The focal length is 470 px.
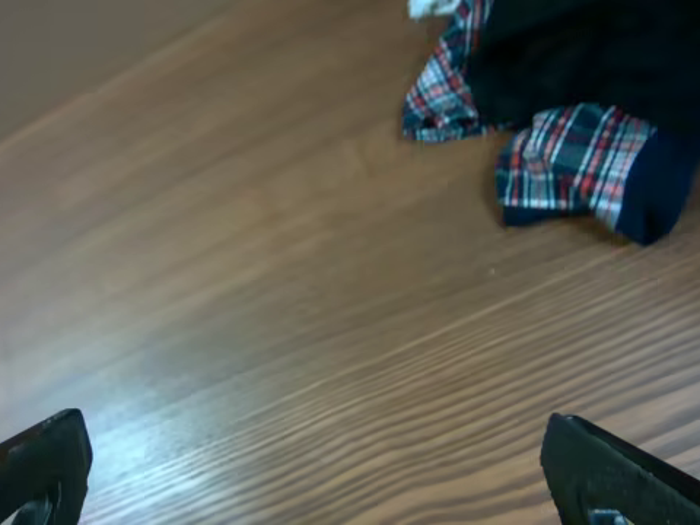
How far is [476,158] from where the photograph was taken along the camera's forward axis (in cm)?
44.0

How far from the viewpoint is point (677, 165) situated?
35.7 centimetres

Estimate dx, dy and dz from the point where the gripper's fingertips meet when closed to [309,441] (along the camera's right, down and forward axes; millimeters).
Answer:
(-28, 110, 287)

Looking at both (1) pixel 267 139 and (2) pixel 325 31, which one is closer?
(1) pixel 267 139

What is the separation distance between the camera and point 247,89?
0.548 metres

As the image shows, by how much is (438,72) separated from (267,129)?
0.189 meters

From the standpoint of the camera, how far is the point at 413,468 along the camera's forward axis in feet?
1.168

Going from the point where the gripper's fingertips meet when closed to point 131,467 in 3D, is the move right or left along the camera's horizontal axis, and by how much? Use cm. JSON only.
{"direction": "left", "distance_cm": 18.9}

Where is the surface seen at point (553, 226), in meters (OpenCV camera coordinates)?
(0.168, -0.030, 0.399)

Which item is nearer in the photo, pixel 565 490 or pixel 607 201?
pixel 565 490

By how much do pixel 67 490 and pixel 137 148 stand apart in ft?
1.792

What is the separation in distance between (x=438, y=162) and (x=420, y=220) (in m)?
0.062

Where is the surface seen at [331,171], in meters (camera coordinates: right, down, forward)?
(-0.019, -0.092, 0.475)

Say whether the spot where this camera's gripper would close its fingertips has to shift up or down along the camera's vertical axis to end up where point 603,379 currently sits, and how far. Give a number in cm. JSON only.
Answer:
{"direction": "down", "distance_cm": 5.0}

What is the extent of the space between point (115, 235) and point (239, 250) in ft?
0.526

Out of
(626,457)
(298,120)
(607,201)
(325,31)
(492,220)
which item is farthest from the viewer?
(325,31)

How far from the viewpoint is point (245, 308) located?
0.441 m

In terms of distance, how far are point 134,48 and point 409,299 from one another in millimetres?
495

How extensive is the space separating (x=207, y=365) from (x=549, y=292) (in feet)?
0.985

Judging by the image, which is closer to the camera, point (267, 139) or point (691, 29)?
point (691, 29)

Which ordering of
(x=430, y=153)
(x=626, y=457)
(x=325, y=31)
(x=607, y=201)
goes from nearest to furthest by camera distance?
(x=626, y=457) < (x=607, y=201) < (x=430, y=153) < (x=325, y=31)

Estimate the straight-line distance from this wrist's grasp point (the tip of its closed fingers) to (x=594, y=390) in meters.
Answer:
0.315

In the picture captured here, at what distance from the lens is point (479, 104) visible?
43.7 centimetres

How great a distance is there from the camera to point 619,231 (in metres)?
0.363

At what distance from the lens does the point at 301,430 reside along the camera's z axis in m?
0.387

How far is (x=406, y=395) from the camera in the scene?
1.238 feet

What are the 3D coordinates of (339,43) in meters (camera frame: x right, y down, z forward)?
(-0.013, -0.251, 0.539)
